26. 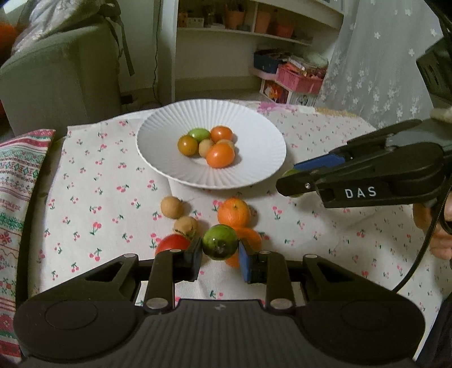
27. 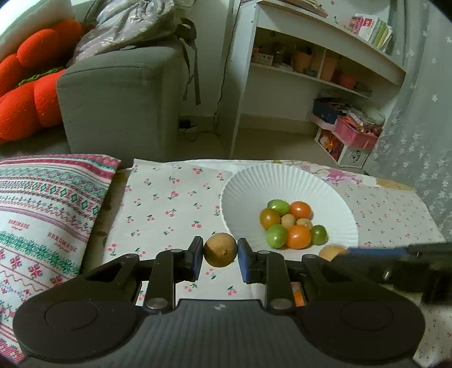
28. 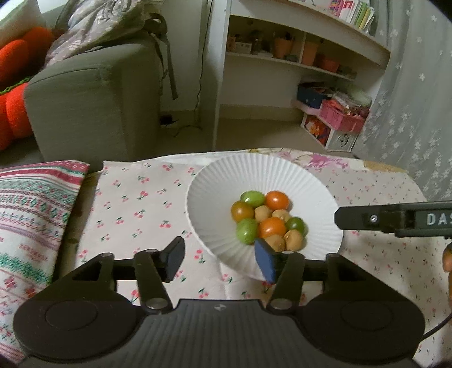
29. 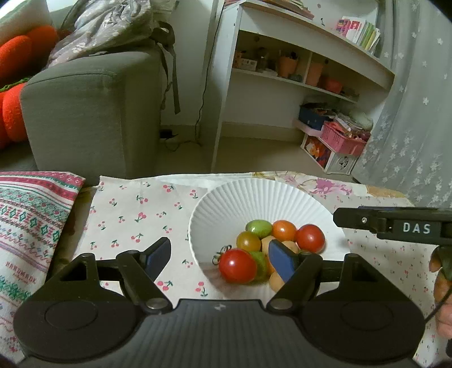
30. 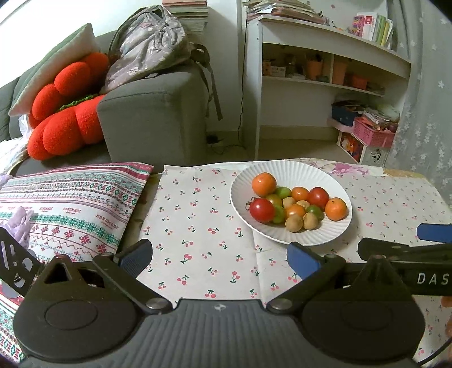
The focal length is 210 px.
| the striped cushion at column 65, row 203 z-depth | 0.293 m. |
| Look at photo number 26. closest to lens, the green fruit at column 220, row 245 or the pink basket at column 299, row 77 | The green fruit. |
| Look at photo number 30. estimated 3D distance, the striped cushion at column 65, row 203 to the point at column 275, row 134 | 1.329 m. |
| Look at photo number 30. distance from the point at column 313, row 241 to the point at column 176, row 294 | 0.203 m. |
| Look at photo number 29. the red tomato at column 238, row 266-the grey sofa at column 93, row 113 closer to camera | The red tomato. |
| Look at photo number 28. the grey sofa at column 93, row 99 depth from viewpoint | 0.250 m. |
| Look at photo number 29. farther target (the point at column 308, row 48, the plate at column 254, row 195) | The point at column 308, row 48. |
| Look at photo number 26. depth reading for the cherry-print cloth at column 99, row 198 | 0.248 m. |
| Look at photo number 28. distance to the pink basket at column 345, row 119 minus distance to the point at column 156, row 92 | 0.326 m. |
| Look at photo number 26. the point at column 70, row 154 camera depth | 0.288 m. |
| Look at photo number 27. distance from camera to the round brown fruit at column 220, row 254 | 0.138 m. |
